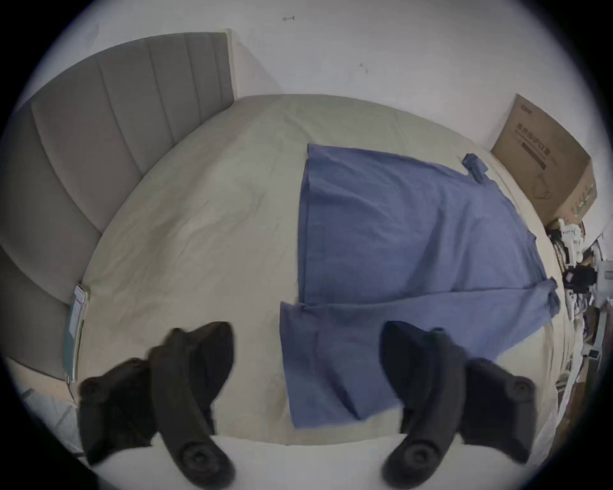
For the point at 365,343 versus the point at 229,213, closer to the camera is the point at 365,343.
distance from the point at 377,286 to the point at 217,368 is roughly 16 cm
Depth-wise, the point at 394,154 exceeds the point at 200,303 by 16 cm.
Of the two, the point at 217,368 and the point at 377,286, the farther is the point at 377,286.
